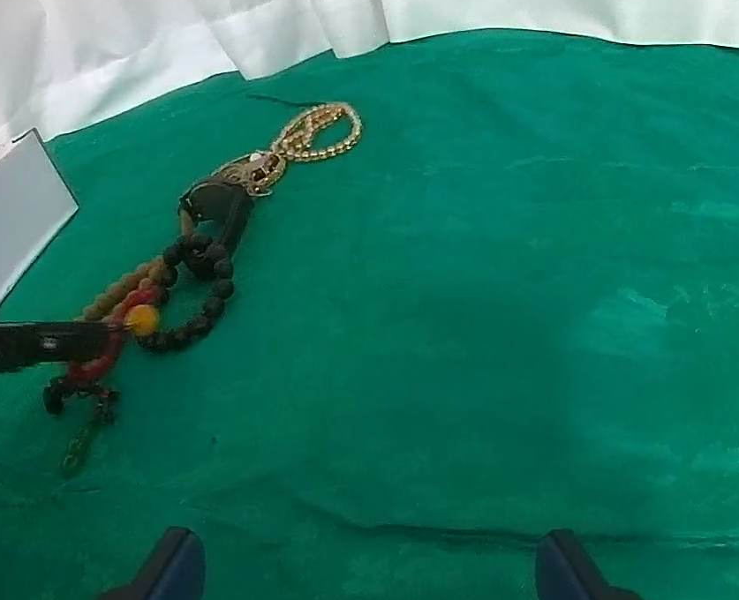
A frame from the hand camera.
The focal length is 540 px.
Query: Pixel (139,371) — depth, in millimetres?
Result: 270 millimetres
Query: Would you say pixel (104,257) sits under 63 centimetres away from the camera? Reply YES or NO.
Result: YES
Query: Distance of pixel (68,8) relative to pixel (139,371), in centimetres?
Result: 66.1 centimetres
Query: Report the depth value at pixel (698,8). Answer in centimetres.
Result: 43.9 centimetres
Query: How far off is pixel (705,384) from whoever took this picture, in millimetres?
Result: 186 millimetres
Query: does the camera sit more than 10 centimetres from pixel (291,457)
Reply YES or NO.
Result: YES
